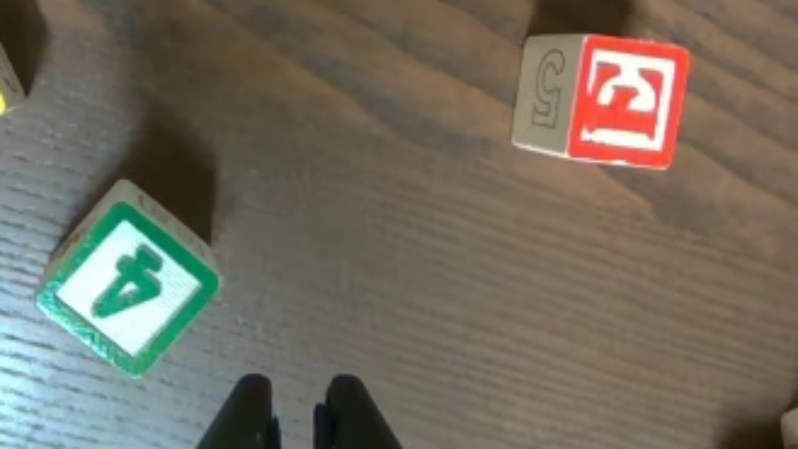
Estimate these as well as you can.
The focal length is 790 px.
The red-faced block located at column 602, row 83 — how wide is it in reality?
roughly 39 millimeters

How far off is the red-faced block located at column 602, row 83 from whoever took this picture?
roughly 187 millimeters

